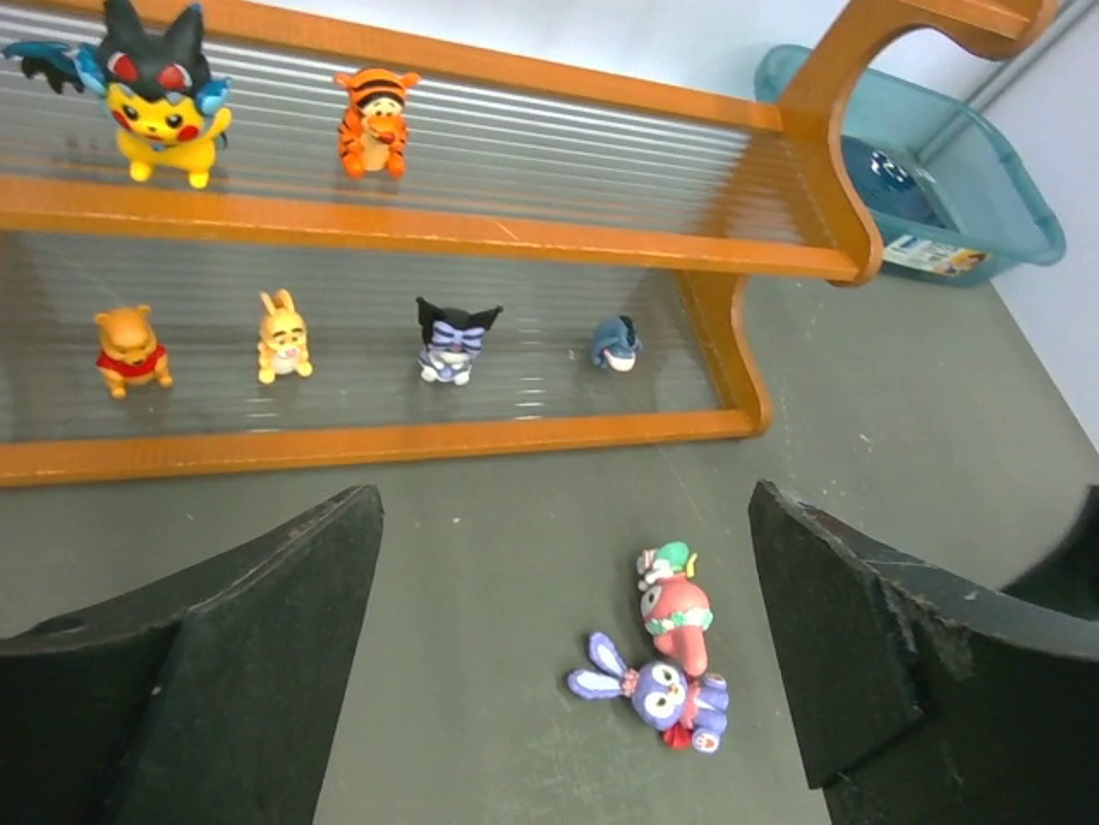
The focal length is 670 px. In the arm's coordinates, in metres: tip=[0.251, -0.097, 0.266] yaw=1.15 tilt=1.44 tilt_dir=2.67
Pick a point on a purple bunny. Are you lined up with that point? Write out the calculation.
Purple bunny: pixel (677, 705)
Where the gripper would land if it went straight down: (391, 691)
Offset right in the picture ≈ 0.154 m
Offset up in the picture ≈ -0.001 m
Picture right, in the arm's axes = (cos(yaw), sin(yaw)) = (cos(1.15), sin(1.15)) = (0.408, 0.913)
Picture up, in the arm's axes = (-sin(yaw), cos(yaw)) = (-0.913, 0.408)
Move = offset right × picture right + offset up × picture up = 0.154 × (0.408, 0.913) + (-0.001) × (-0.913, 0.408) = (0.064, 0.140) m
New position = tip + move = (0.251, -0.097) + (0.064, 0.140) = (0.315, 0.043) m
Distance to move = √(0.064² + 0.140²) = 0.154 m
Lined up (within 0.02 m)? 0.154 ≥ 0.02, so no
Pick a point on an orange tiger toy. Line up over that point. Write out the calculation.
Orange tiger toy: pixel (371, 128)
Where the gripper would land if it went straight down: (391, 691)
Offset right in the picture ≈ -0.062 m
Offset up in the picture ≈ 0.185 m
Picture right, in the arm's axes = (cos(yaw), sin(yaw)) = (cos(1.15), sin(1.15)) = (0.408, 0.913)
Picture up, in the arm's axes = (-sin(yaw), cos(yaw)) = (-0.913, 0.408)
Move = offset right × picture right + offset up × picture up = -0.062 × (0.408, 0.913) + 0.185 × (-0.913, 0.408) = (-0.194, 0.019) m
New position = tip + move = (0.251, -0.097) + (-0.194, 0.019) = (0.057, -0.078) m
Distance to move = √((-0.194)² + 0.019²) = 0.195 m
Lined up already (within 0.02 m)? 0.195 ≥ 0.02, so no
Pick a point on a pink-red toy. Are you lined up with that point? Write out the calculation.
Pink-red toy: pixel (677, 614)
Where the gripper would land if it went straight down: (391, 691)
Offset right in the picture ≈ 0.151 m
Offset up in the picture ≈ 0.045 m
Picture right, in the arm's axes = (cos(yaw), sin(yaw)) = (cos(1.15), sin(1.15)) = (0.408, 0.913)
Picture up, in the arm's axes = (-sin(yaw), cos(yaw)) = (-0.913, 0.408)
Move = offset right × picture right + offset up × picture up = 0.151 × (0.408, 0.913) + 0.045 × (-0.913, 0.408) = (0.021, 0.156) m
New position = tip + move = (0.251, -0.097) + (0.021, 0.156) = (0.272, 0.059) m
Distance to move = √(0.021² + 0.156²) = 0.157 m
Lined up (within 0.02 m)? 0.157 ≥ 0.02, so no
